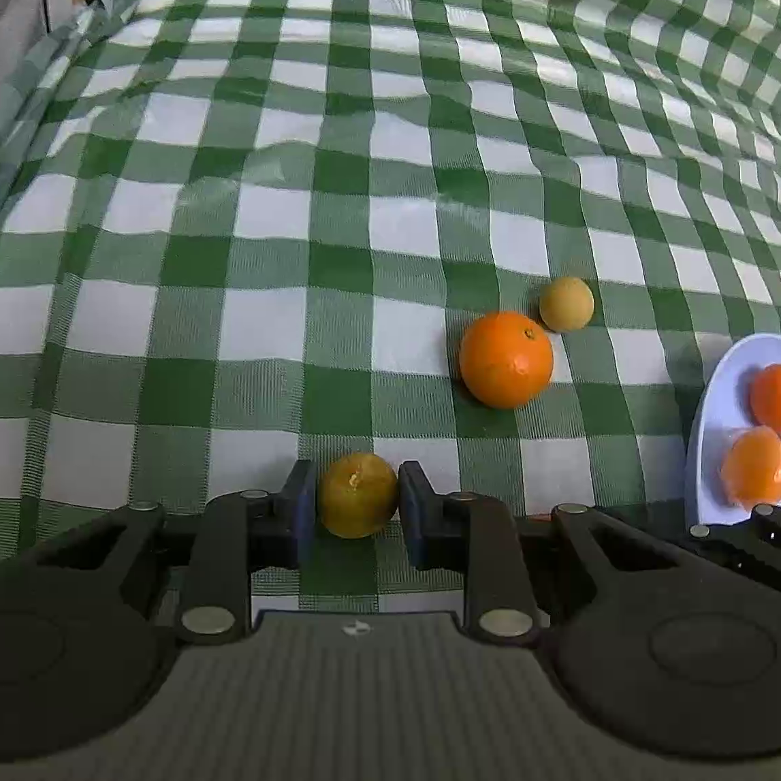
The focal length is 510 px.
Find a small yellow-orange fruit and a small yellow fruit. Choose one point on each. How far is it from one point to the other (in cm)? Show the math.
Small yellow-orange fruit: at (359, 496), depth ≈ 13.7 cm
Small yellow fruit: at (565, 302), depth ≈ 21.3 cm
Difference in the image plane ≈ 11.1 cm
Depth difference = 21.3 - 13.7 = 7.6 cm
Total distance = √(difference in the image plane² + depth difference²) = √(11.1² + 7.6²) = 13.5 cm
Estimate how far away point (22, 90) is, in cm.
20.6
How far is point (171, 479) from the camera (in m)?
0.160
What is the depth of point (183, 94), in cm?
23.7
